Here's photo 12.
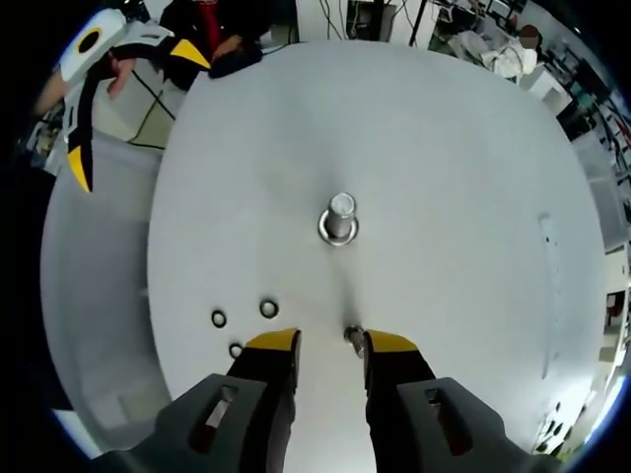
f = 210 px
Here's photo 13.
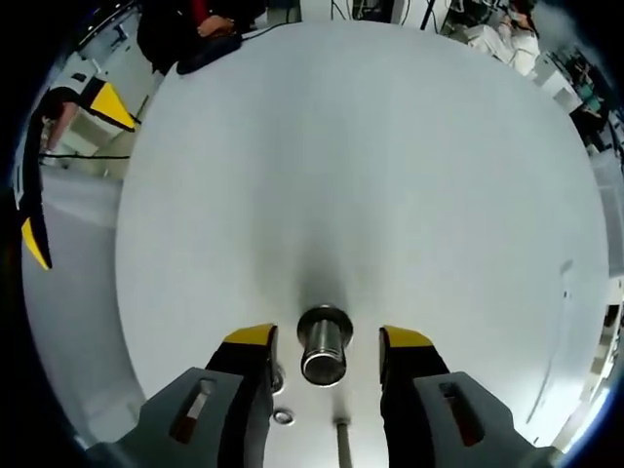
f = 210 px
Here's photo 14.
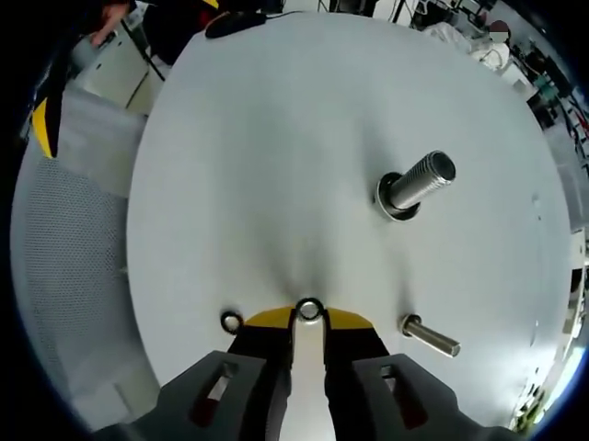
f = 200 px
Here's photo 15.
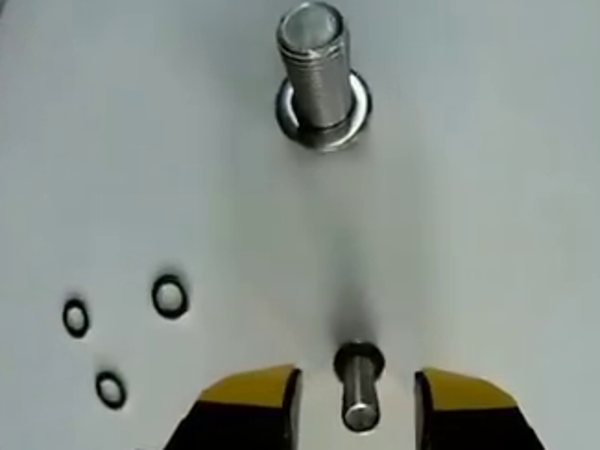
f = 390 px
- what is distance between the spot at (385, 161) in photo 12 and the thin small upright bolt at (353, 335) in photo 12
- 18cm
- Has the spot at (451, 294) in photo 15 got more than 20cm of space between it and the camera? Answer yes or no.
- no
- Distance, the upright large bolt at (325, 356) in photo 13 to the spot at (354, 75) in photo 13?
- 24cm
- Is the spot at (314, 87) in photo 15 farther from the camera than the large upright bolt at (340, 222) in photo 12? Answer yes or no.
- no
